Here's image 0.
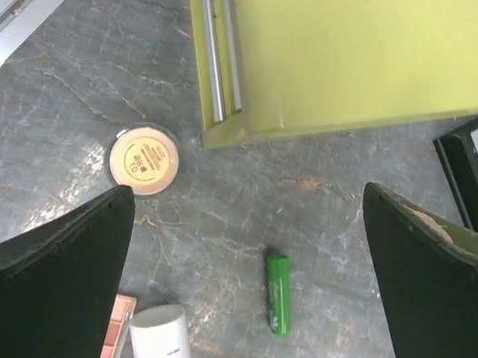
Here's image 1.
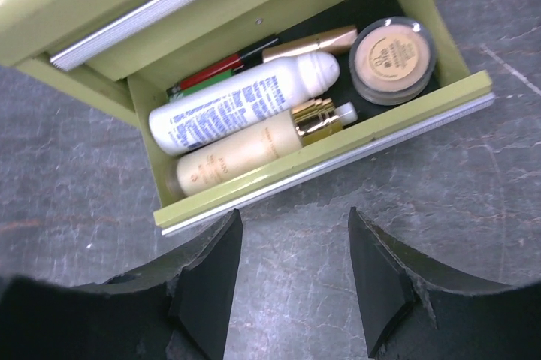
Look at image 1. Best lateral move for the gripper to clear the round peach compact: left.
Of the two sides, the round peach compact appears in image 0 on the left.
